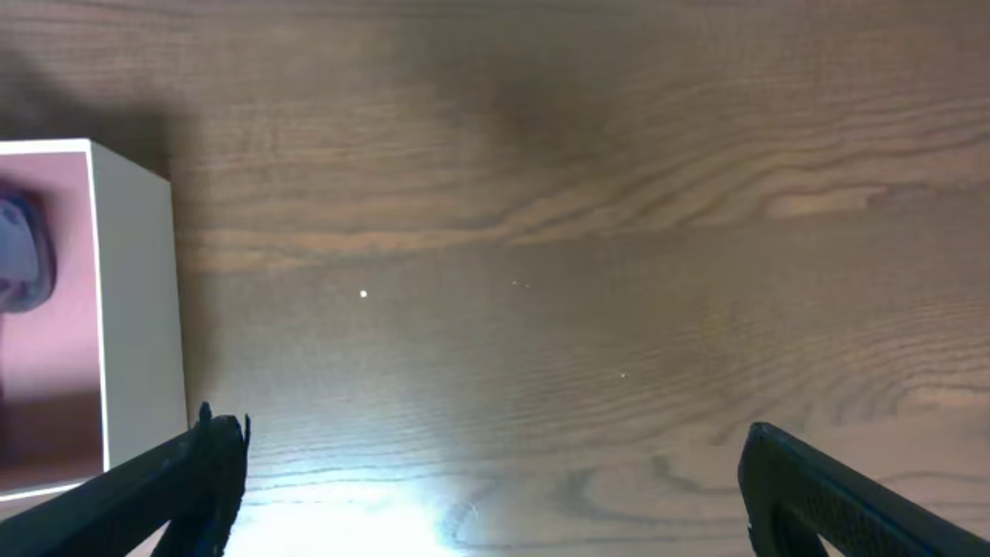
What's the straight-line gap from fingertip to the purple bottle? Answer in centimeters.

~39.3 cm

